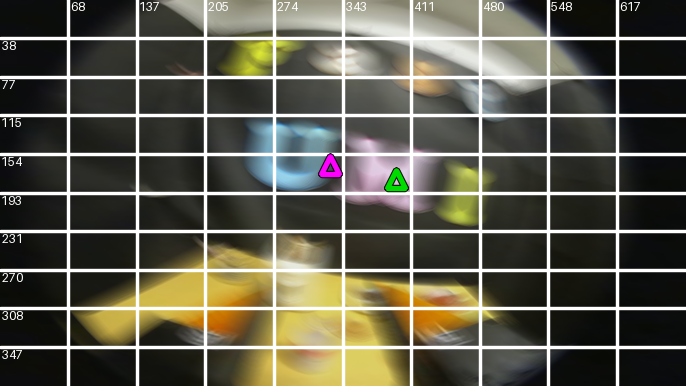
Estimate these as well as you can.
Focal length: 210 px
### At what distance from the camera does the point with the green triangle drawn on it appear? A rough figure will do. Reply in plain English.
It's about 0.89 m away.

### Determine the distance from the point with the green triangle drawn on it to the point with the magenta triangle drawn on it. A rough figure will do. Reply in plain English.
Somewhere around 0.29 m.

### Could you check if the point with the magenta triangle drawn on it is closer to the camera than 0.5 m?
nope

